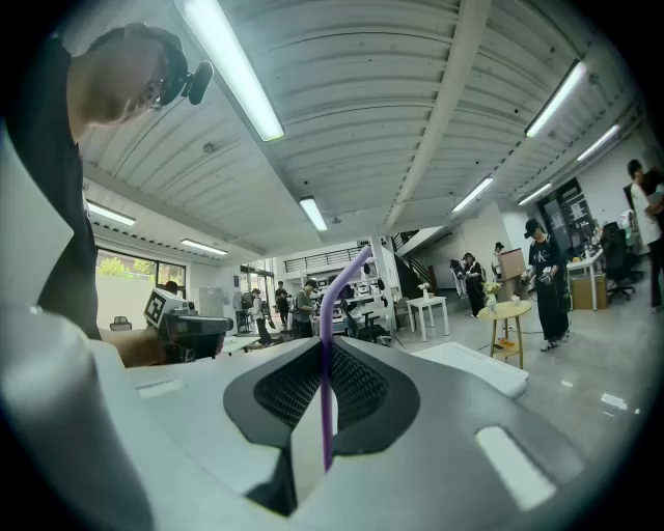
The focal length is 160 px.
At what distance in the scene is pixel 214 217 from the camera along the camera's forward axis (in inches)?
98.04

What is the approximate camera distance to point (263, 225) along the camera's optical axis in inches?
126.31

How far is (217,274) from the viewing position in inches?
179.03

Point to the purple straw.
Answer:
[325, 342]

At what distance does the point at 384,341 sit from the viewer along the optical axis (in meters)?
2.797

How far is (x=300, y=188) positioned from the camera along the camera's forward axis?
2.287 meters

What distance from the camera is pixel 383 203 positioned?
308.7cm

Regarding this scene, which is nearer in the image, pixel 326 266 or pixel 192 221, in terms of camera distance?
pixel 192 221

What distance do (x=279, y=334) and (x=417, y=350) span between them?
3661mm

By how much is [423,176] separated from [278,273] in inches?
178.85

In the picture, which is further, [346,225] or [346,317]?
[346,225]

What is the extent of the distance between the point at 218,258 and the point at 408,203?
559.9 cm

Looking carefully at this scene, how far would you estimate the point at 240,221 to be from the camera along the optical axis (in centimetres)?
284.9

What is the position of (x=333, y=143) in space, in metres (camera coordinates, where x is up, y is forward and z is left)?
(1.363, 1.573, -0.050)

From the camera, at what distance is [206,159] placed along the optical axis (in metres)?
1.323

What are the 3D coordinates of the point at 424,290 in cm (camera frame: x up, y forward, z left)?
(-57.5, 277.4, -186.3)

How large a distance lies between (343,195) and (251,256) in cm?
337.6
